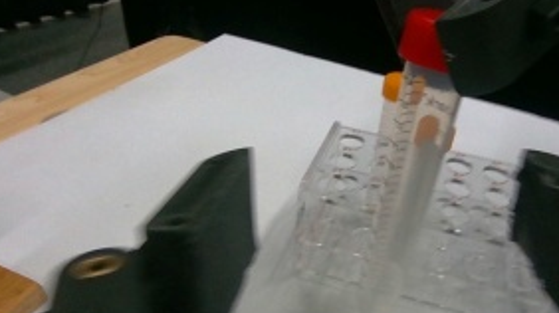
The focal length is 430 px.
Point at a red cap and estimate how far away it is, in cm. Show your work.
Location: (419, 50)
Edge pixels: (423, 8), (423, 66)
Size in pixels = 66 - 8 = 58 px
True size ≈ 1.4 cm
Distance from the camera = focal length * true size / size in pixels = 430 * 1.4 / 58 = 10.4 cm
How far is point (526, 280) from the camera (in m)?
0.242
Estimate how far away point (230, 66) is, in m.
0.523
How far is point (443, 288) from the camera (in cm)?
26.0
